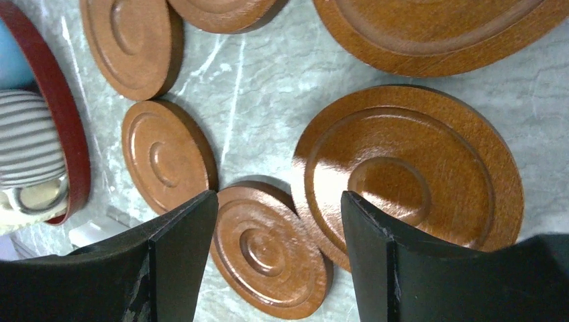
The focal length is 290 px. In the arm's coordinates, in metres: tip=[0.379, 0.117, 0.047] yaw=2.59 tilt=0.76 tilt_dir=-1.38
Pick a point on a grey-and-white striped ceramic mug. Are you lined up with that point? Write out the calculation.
Grey-and-white striped ceramic mug: pixel (32, 161)
Spot straight below the gripper: (304, 179)
Offset right in the picture ≈ -0.279 m
Offset up in the picture ≈ -0.027 m, ignoring height (the point only appears above the landing spot because of the viewpoint)
Picture right, in the arm's axes = (cos(yaw), sin(yaw)) = (cos(2.59), sin(2.59)) = (-0.852, 0.524)
Picture up, in the arm's axes = (-sin(yaw), cos(yaw)) = (-0.524, -0.852)
Move = offset right × picture right + offset up × picture up = -0.279 × (-0.852, 0.524) + (-0.027) × (-0.524, -0.852) = (0.252, -0.123) m
Goal = tip + move = (0.379, 0.117) + (0.252, -0.123) = (0.631, -0.006) m
Distance to move = √(0.252² + (-0.123)²) = 0.280 m
Lined up (within 0.02 m)? 0.280 ≥ 0.02, so no
